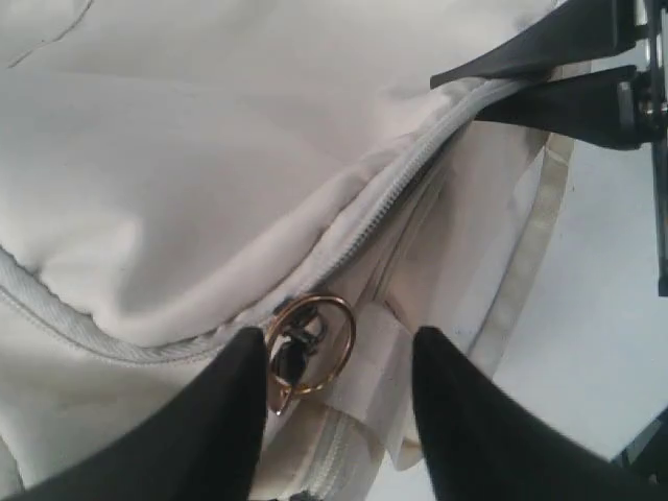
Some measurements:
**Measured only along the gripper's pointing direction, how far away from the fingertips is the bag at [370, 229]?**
4.3 centimeters

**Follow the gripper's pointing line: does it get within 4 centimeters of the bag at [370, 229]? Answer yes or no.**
yes

